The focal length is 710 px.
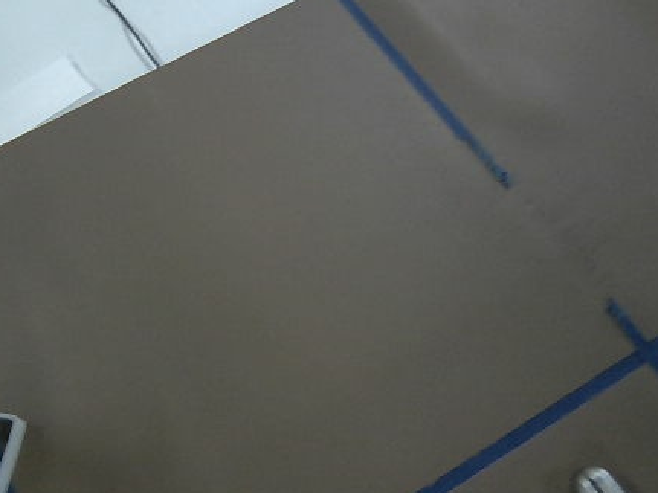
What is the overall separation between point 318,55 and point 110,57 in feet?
0.729

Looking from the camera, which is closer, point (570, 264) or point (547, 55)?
point (570, 264)

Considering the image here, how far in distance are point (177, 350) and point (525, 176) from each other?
0.948 ft

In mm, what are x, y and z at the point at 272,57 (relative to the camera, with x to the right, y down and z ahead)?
(-48, -160, 598)

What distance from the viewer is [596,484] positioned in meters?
0.440

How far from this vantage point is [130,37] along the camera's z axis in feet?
2.282

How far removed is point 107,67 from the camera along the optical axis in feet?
2.213

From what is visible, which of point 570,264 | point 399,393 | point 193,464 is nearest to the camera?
point 193,464

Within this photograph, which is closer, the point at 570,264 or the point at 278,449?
the point at 278,449

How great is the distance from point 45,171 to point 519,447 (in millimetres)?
391

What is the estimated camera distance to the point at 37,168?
1.755 ft

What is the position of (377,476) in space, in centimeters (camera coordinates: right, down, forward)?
(2.9, 14.0, 43.8)

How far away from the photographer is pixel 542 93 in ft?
1.930

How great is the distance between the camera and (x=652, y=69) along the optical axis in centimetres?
60.5

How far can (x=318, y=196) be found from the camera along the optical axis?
53.2cm

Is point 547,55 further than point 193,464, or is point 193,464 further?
point 547,55

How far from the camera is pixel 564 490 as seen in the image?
1.442 ft

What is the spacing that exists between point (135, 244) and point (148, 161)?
2.93 inches

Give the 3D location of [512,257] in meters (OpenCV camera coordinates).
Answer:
(0.129, 0.007, 0.515)

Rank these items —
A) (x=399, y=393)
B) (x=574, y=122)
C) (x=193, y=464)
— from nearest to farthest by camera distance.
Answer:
(x=193, y=464)
(x=399, y=393)
(x=574, y=122)

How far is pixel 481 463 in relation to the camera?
1.459ft

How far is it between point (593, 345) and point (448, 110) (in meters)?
0.212

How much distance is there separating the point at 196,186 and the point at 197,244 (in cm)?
5.1
